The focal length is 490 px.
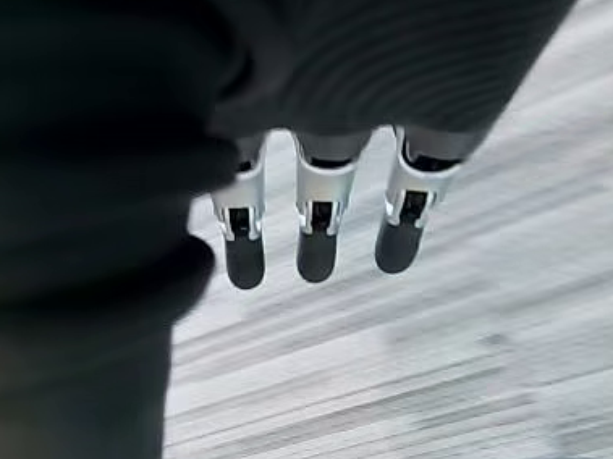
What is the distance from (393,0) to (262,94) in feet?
0.072

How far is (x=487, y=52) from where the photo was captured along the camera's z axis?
0.081 metres

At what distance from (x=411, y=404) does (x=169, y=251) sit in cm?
49.0

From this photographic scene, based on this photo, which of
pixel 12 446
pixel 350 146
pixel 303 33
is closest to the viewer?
pixel 12 446

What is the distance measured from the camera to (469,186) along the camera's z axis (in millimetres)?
556

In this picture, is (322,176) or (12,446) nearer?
(12,446)

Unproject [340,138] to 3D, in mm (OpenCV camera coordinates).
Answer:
(10, -25, 146)

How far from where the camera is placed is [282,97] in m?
0.083

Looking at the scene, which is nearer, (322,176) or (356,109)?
(356,109)

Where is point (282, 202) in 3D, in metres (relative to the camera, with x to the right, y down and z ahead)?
(-0.030, -0.031, 0.609)

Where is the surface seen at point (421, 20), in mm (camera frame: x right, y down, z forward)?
(15, -28, 73)

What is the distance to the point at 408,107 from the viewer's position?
9.1 centimetres

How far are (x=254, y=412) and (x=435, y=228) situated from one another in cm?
29.2

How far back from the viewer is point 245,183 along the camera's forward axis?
0.150 metres

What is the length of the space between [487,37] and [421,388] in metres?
0.473

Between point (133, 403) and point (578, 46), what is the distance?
2.100 ft

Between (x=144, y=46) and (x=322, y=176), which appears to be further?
(x=322, y=176)

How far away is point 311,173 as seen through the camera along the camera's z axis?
16.2cm

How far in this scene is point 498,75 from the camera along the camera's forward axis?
88mm

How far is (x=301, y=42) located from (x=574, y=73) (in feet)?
1.920

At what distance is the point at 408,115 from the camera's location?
0.310ft

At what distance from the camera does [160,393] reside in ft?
0.204

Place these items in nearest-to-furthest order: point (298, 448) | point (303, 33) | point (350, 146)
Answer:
point (303, 33) → point (350, 146) → point (298, 448)
